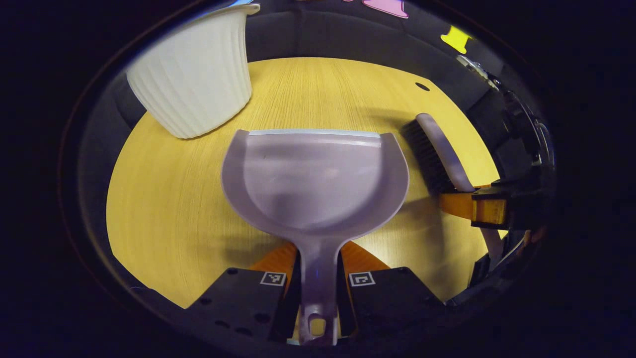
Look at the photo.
the grey dustpan located at (313, 179) distance from viewpoint	15.5 cm.
the surface at (335, 264) distance from viewpoint	10.0 cm.
the surface at (309, 251) distance from viewpoint	10.6 cm.
the surface at (312, 201) distance from viewpoint	14.8 cm.
